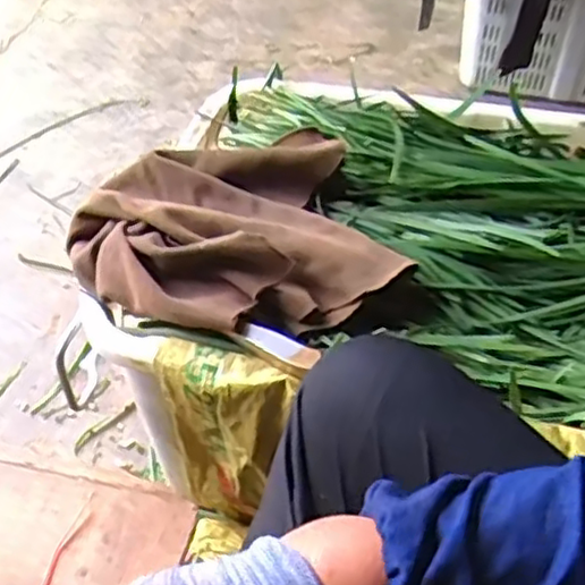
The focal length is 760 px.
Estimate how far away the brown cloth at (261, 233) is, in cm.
74.6
